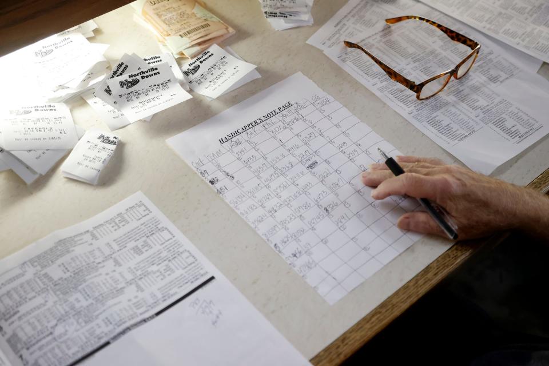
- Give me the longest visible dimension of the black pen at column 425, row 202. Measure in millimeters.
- Approximately 133 millimetres.
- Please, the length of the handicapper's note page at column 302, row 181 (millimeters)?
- Roughly 256 millimetres.
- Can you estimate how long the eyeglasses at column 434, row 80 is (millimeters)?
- About 170 millimetres.
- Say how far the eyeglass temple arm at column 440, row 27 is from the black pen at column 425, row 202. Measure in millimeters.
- Somewhere around 313 millimetres.
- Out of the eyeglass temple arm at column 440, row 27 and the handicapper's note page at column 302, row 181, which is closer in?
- The handicapper's note page, it seems.
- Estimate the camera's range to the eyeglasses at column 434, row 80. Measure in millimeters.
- About 977 millimetres from the camera.
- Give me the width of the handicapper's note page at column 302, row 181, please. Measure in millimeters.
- I'd say 174 millimetres.
